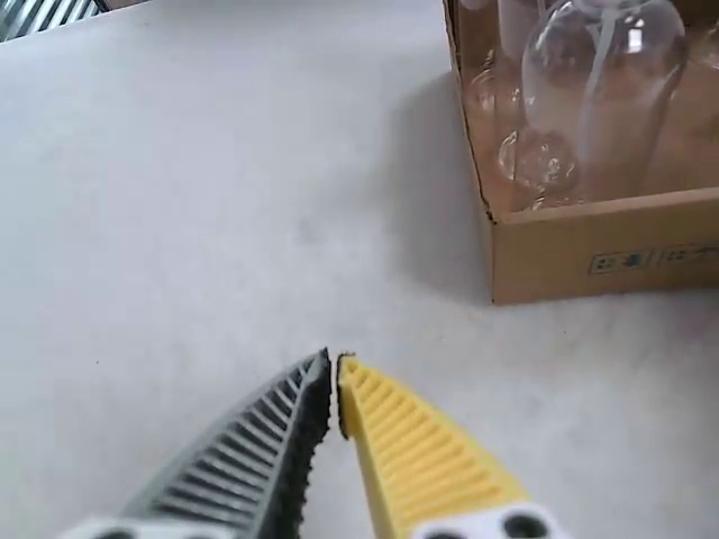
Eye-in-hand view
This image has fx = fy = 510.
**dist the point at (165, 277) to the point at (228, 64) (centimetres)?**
About 18 cm apart.

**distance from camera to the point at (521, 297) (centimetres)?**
Close to 20 cm.

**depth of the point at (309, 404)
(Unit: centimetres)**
Roughly 11 cm.

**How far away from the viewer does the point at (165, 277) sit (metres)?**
Approximately 0.26 m.

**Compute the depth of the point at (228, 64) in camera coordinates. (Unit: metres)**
0.35 m or so.

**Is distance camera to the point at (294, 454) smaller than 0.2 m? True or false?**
true

